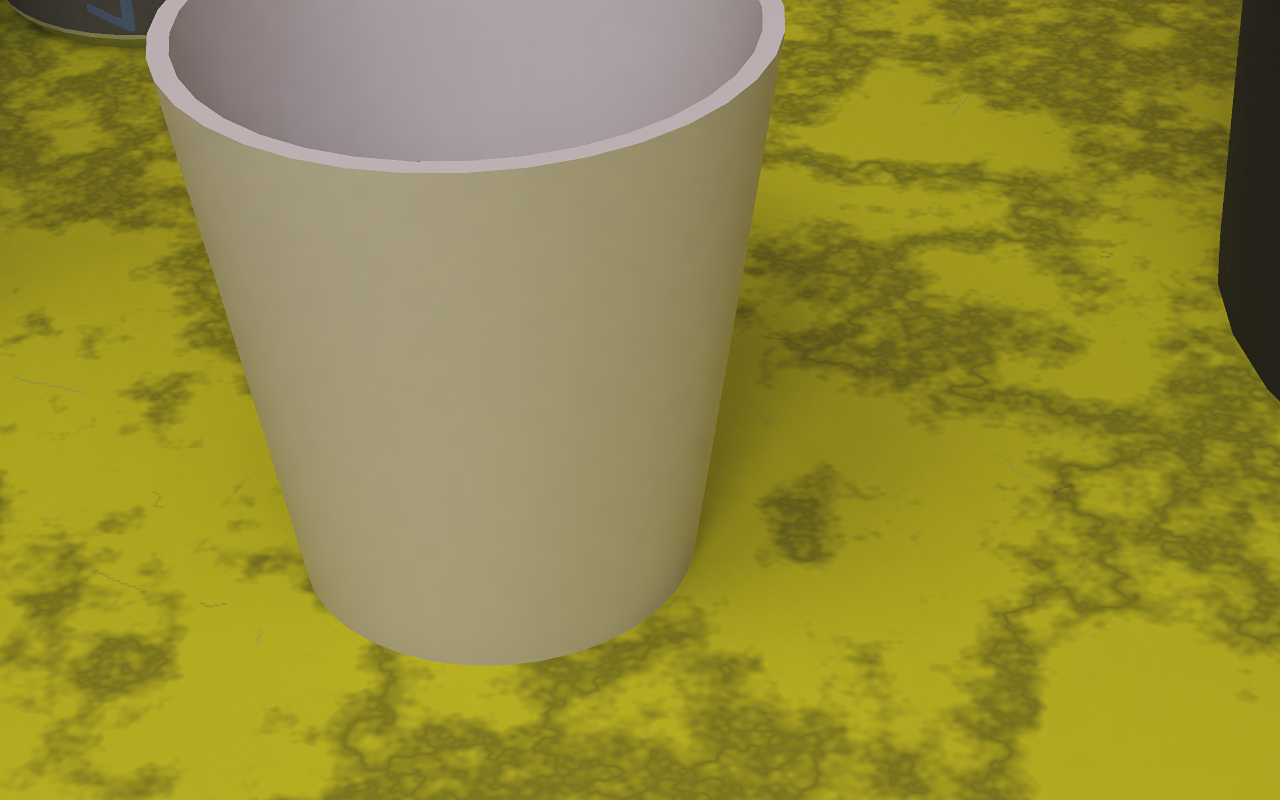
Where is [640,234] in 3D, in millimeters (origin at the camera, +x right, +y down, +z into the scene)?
(0, -21, 313)

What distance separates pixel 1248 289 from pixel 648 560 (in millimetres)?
124

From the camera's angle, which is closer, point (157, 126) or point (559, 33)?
point (559, 33)

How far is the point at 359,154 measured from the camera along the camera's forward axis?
377mm

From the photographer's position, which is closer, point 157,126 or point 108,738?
point 108,738

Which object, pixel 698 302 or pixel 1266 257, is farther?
pixel 1266 257

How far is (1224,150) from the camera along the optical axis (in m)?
0.48

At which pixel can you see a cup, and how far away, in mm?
[479,301], 312 mm

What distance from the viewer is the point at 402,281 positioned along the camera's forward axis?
0.31 m

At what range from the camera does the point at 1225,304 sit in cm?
43.4

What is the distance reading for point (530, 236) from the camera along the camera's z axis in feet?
1.00

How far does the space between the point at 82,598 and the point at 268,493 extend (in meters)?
0.04

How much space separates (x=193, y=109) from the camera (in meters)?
0.31

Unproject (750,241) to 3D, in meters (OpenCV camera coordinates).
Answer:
(0.020, -0.029, 0.457)

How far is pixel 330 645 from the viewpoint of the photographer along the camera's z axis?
1.188ft

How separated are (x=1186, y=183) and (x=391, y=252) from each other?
0.21m

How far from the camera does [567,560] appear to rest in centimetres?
34.6
